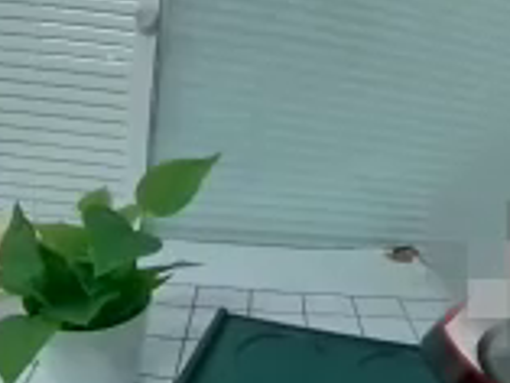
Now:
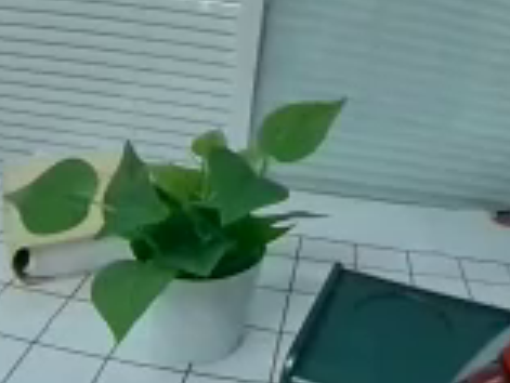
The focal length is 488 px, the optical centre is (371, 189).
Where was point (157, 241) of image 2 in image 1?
[45, 296]
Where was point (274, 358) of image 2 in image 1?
out of view
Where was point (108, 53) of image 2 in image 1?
[6, 114]
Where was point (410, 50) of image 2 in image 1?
[297, 100]
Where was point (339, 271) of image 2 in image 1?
[223, 315]
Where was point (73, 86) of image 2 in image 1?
out of view
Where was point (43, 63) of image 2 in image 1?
out of view
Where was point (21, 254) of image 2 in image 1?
out of view
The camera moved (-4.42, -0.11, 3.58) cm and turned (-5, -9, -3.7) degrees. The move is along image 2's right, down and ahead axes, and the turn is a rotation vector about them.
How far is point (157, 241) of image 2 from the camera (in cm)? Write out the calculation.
In image 1: (45, 296)
Lens distortion: too large to triangulate
Depth by eye: about 34.6 cm
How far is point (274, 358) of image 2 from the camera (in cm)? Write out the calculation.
In image 1: out of view, so can't triangulate
Depth by eye: about 41.4 cm
